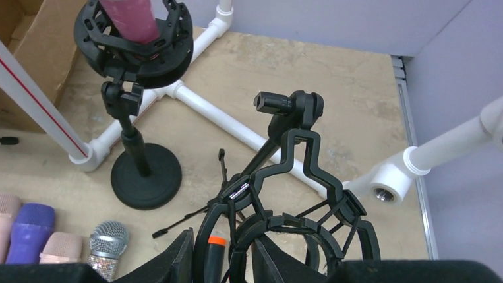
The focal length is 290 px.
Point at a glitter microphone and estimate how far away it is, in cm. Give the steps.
Pixel: (109, 235)
Endpoints: (89, 242), (121, 254)
Size in the image = √((121 − 89)² + (254 − 242)²) = 34 px
True size ≈ 4.4 cm
Depth = focal length × true size ÷ size in the image = 290 × 4.4 ÷ 34 = 37.5 cm
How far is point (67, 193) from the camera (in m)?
0.437
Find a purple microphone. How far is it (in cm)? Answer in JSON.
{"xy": [33, 223], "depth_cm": 37.4}
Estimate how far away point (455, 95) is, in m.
0.506
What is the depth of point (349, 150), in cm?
51.8
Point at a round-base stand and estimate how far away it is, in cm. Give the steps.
Pixel: (144, 192)
Endpoints: (113, 190), (179, 165)
Size in the image = √((179 − 113)² + (190 − 165)²) = 71 px
True size ≈ 10.7 cm
Depth = focal length × true size ÷ size in the image = 290 × 10.7 ÷ 71 = 43.7 cm
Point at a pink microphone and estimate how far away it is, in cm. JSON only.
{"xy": [129, 12], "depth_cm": 19.9}
